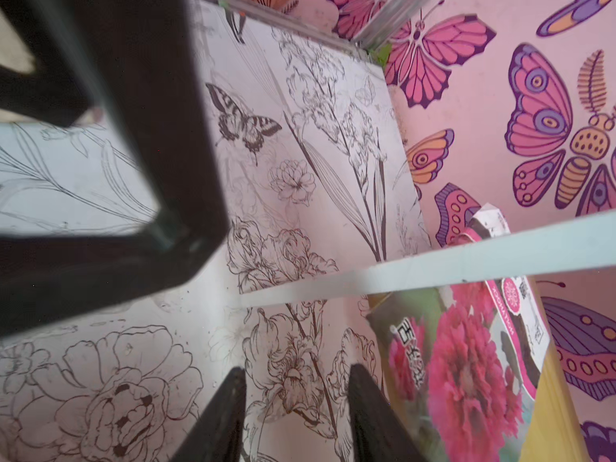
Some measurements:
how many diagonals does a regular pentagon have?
A regular pentagon has five diagonals.
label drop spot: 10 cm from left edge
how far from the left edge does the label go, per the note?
It goes 10 cm from the left edge.
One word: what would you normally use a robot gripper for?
Grasping
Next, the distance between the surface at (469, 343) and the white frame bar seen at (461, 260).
8.2 centimeters
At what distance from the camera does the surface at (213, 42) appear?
28.8 centimeters
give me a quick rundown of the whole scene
A close, tilted view of a white surface printed with line-drawn flowers and a butterfly, next to a pink surface covered in butterflies. A flower-picture packet sits at the lower right with a pale bar crossing in front of it. Dark, blurry parts stick into view from the left and bottom.
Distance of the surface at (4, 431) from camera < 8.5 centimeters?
No
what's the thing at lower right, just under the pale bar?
It looks like a packet with a photo of bright pink ruffled flowers on it.
